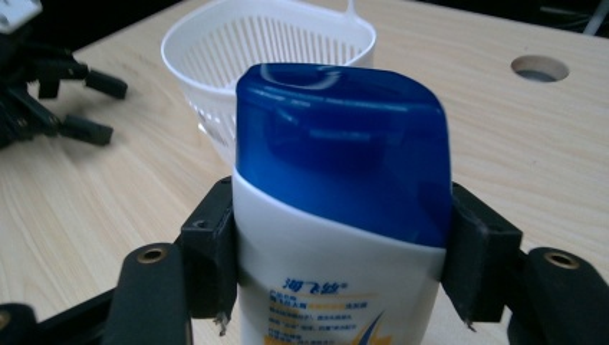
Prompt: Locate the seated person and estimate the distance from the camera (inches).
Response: Seated person not visible.

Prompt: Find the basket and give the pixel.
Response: (216, 43)

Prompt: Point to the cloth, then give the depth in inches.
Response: Not found.

